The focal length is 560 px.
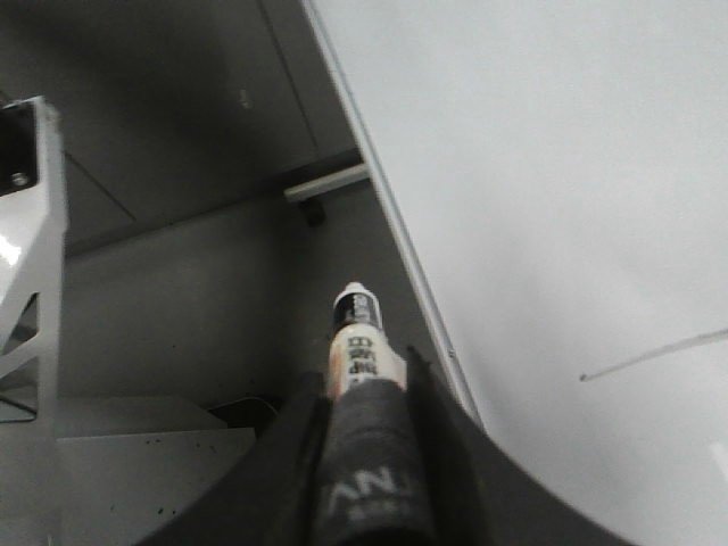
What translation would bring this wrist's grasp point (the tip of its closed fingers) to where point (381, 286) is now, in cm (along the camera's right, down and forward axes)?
(4.3, 2.5, 109.9)

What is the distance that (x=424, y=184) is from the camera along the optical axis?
1.342 ft

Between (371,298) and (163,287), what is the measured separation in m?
1.22

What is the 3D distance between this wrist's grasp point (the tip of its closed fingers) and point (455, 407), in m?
0.03

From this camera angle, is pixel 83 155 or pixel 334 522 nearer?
pixel 334 522

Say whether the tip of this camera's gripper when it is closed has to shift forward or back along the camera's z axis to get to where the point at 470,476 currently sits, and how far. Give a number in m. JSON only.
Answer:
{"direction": "back", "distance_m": 0.044}

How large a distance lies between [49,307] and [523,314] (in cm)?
36.1

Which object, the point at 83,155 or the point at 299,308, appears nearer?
the point at 83,155

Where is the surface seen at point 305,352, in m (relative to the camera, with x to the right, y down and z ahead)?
(-0.116, 0.194, 1.177)

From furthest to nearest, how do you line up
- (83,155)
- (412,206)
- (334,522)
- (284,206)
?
(284,206)
(83,155)
(412,206)
(334,522)

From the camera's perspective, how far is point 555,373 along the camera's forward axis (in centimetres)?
30.8

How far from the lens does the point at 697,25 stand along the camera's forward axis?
229 mm

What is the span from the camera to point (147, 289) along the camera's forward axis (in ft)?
4.23

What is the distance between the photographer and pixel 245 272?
1.28m

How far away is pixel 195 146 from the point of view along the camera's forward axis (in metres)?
1.03

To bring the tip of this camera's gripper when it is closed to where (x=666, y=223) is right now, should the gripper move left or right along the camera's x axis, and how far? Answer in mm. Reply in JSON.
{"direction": "right", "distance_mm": 130}

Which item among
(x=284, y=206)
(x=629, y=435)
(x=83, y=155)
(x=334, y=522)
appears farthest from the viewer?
(x=284, y=206)

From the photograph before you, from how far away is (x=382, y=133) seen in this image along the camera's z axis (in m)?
0.46

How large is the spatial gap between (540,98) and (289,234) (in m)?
1.03

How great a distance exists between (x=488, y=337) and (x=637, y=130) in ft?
0.51

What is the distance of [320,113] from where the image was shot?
106.6 centimetres

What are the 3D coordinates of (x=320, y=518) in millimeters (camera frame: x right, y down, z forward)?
(-5, 30, 66)

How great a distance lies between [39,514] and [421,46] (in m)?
0.50

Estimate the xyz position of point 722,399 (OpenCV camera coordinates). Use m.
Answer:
(0.146, 0.057, 0.228)

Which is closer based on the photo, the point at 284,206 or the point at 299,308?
the point at 299,308

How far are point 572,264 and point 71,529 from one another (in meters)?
0.49

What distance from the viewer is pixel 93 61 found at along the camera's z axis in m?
0.79
